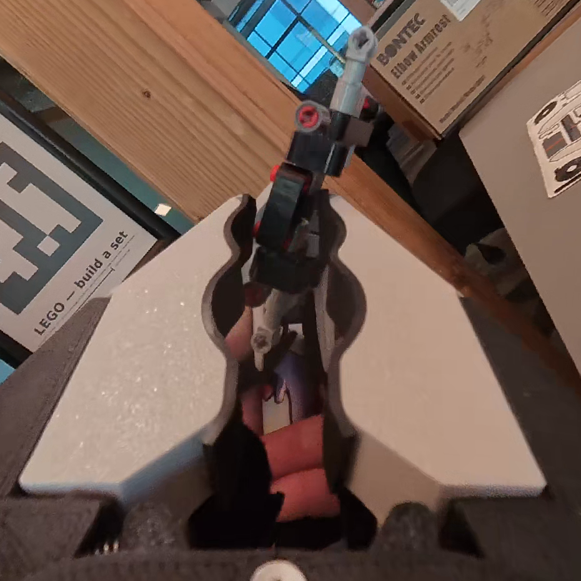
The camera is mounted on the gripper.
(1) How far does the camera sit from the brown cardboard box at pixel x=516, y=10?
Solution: Approximately 54.6 centimeters
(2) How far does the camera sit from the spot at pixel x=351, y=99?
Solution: Approximately 14.1 centimeters
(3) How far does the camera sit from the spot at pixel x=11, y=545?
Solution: Approximately 5.9 centimeters
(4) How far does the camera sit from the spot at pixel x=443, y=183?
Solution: Approximately 113.3 centimeters
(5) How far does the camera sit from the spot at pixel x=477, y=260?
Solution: Approximately 142.8 centimeters
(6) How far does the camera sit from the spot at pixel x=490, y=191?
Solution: Approximately 40.8 centimeters
